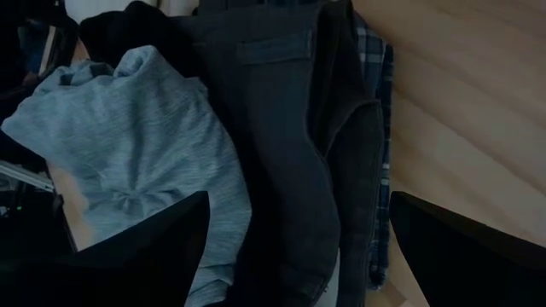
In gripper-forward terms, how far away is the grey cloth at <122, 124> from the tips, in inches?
2.5 in
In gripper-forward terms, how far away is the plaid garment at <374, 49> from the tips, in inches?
4.4 in
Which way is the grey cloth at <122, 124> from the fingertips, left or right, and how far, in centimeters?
left 10.1 cm
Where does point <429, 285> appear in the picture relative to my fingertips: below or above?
below
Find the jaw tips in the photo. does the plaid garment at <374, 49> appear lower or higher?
higher
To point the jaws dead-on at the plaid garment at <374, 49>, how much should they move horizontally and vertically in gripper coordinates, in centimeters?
right 5.9 cm, then up 5.7 cm
